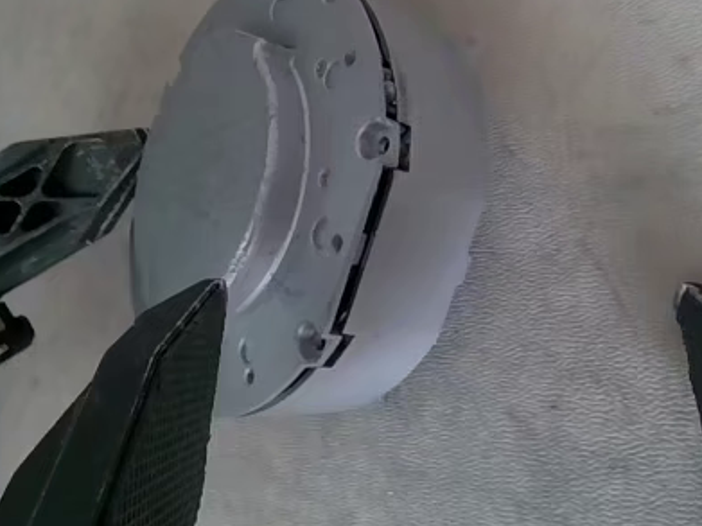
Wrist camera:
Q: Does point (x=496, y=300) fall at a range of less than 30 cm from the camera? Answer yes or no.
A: yes
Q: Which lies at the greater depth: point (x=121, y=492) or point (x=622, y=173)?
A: point (x=622, y=173)
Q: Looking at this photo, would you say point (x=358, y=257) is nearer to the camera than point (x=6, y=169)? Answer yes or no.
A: yes
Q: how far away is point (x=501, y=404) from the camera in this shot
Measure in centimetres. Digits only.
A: 13.3
